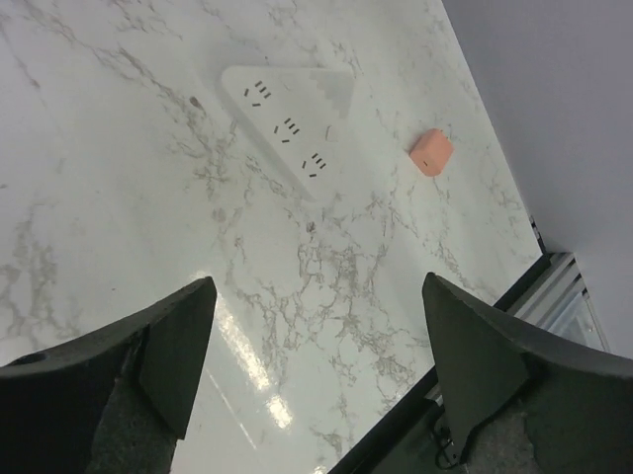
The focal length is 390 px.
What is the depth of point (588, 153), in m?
0.56
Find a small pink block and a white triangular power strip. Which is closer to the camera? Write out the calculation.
Small pink block: at (432, 152), depth ≈ 47.2 cm
White triangular power strip: at (288, 122), depth ≈ 36.6 cm
Comparison: 36.6 < 47.2
Answer: white triangular power strip
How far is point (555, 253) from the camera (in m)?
0.67
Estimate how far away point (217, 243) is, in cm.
35.7
